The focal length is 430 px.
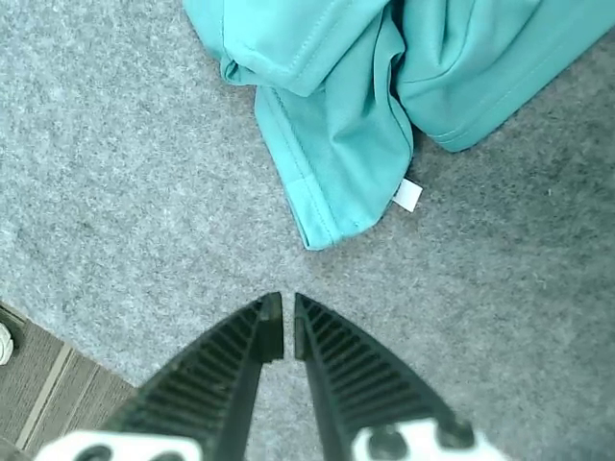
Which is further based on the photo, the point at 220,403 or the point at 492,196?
the point at 492,196

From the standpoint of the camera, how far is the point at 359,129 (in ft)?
0.72

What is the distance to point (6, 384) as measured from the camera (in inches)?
43.89

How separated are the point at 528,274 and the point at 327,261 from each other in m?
0.11

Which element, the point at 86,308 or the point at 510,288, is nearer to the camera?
the point at 510,288

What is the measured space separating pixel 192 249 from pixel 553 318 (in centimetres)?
20.5

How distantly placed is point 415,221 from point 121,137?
0.583 feet

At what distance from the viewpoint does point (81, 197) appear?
26.7 centimetres

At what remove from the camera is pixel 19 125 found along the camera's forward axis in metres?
0.27

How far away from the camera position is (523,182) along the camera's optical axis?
0.23 metres

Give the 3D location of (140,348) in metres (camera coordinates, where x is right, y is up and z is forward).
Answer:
(-0.105, -0.074, 0.276)

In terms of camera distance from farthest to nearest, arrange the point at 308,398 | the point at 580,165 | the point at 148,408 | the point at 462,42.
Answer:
the point at 308,398, the point at 580,165, the point at 462,42, the point at 148,408

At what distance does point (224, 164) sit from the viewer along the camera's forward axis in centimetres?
25.0

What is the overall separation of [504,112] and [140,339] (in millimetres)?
247

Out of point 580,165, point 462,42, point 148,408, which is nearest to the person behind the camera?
point 148,408

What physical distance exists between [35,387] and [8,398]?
0.09 metres

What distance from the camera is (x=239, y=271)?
0.848 feet

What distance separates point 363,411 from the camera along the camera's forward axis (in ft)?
0.28

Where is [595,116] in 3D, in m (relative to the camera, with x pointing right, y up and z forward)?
(0.143, 0.057, 0.215)

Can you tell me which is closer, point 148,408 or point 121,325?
point 148,408

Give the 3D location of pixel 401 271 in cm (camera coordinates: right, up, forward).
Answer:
(5.3, -2.2, 24.2)

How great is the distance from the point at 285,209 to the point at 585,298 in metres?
0.17

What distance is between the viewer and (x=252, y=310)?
126 millimetres
